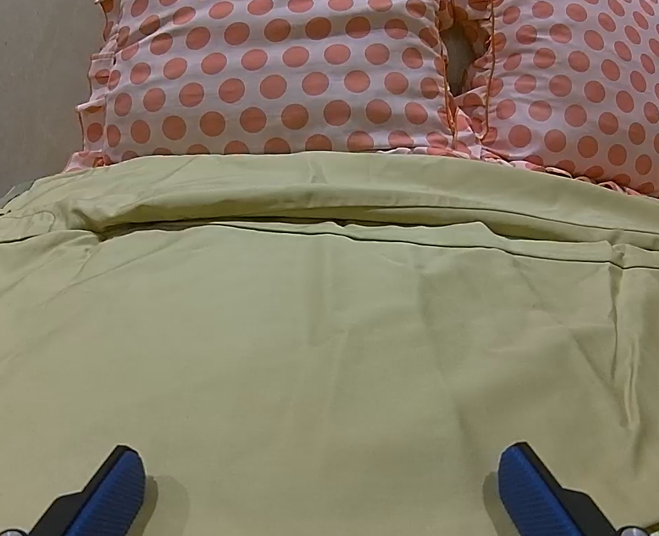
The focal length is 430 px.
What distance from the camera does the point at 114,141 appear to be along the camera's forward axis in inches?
18.64

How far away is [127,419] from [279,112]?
1.291 feet

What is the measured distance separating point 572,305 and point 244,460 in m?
0.182

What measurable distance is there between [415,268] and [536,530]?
16.3 centimetres

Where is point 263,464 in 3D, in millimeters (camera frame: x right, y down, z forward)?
(-20, 60, 121)

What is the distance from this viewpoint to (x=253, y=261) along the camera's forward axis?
0.235 m

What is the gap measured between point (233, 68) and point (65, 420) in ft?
1.389

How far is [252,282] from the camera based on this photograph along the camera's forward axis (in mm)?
215

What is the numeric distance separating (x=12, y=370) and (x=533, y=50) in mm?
603

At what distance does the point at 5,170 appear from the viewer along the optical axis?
586 millimetres

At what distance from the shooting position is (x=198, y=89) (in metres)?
0.446

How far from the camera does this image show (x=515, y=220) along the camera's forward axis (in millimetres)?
283

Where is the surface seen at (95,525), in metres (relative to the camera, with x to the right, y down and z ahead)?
(-0.053, 0.056, 0.072)

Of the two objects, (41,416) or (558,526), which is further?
(41,416)

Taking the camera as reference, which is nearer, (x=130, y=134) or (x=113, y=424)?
(x=113, y=424)

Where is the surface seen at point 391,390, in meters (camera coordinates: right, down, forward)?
(0.023, 0.044, 0.151)

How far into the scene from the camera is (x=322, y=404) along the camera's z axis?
0.473 feet

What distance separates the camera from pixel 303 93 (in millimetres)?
451

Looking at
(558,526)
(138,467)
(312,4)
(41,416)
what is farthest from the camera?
(312,4)

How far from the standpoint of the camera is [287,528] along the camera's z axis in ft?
0.335

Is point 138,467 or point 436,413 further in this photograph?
point 436,413

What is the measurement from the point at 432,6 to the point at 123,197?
0.428 metres

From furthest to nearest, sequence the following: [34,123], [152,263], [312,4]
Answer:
[34,123] → [312,4] → [152,263]
